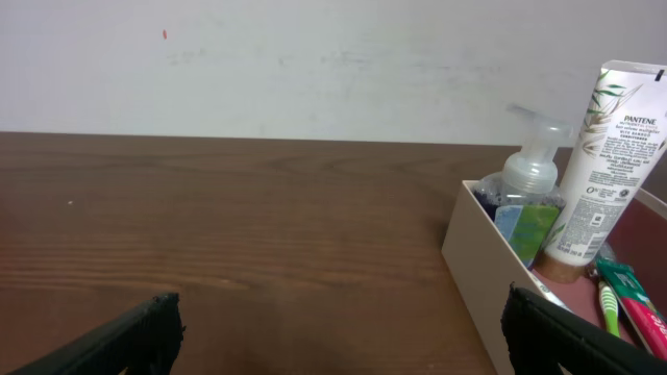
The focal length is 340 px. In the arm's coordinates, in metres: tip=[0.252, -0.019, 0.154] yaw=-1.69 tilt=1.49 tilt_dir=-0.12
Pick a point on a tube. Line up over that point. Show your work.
Tube: pixel (619, 147)
Going straight down, the gripper lands: below the picture
Offset right in the picture ~ 0.234 m
Offset up in the picture ~ 0.190 m
Picture right, in the arm's axes = (cos(yaw), sin(yaw)) = (cos(-1.69), sin(-1.69)) = (-0.119, -0.993)
Picture up, in the arm's axes = (-sin(yaw), cos(yaw)) = (0.993, -0.119)
Move = offset right * picture right + offset up * picture up = 0.234 * (-0.119, -0.993) + 0.190 * (0.993, -0.119) = (0.161, -0.255) m
New position = tip + move = (0.252, -0.019) + (0.161, -0.255) = (0.413, -0.274) m
Distance to move = sqrt(0.161**2 + (-0.255)**2) = 0.302 m
Lined up before moving (within 0.02 m)? 0.302 >= 0.02, so no
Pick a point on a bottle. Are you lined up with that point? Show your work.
Bottle: pixel (517, 193)
Going straight down, the gripper lands: below the picture
Offset right in the picture ~ 0.161 m
Offset up in the picture ~ 0.182 m
Picture right, in the arm's axes = (cos(yaw), sin(yaw)) = (cos(-1.69), sin(-1.69)) = (-0.119, -0.993)
Picture up, in the arm's axes = (-sin(yaw), cos(yaw)) = (0.993, -0.119)
Move = offset right * picture right + offset up * picture up = 0.161 * (-0.119, -0.993) + 0.182 * (0.993, -0.119) = (0.162, -0.182) m
New position = tip + move = (0.252, -0.019) + (0.162, -0.182) = (0.414, -0.201) m
Distance to move = sqrt(0.162**2 + (-0.182)**2) = 0.244 m
Lined up (within 0.02 m)? 0.244 >= 0.02, so no
